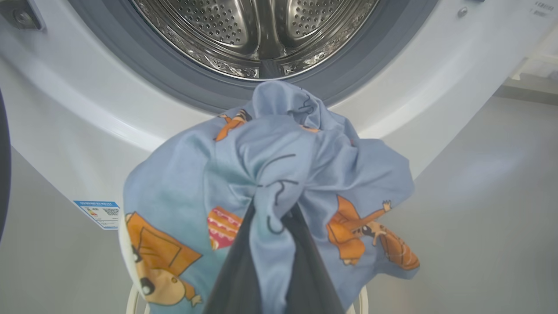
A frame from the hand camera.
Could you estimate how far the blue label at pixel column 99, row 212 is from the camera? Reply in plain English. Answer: 0.358 metres from the camera.
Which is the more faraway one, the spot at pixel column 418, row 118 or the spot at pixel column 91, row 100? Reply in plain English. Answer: The spot at pixel column 418, row 118 sits farther back.
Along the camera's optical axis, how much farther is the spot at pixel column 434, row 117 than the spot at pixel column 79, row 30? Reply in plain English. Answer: My estimate is 0.101 metres.
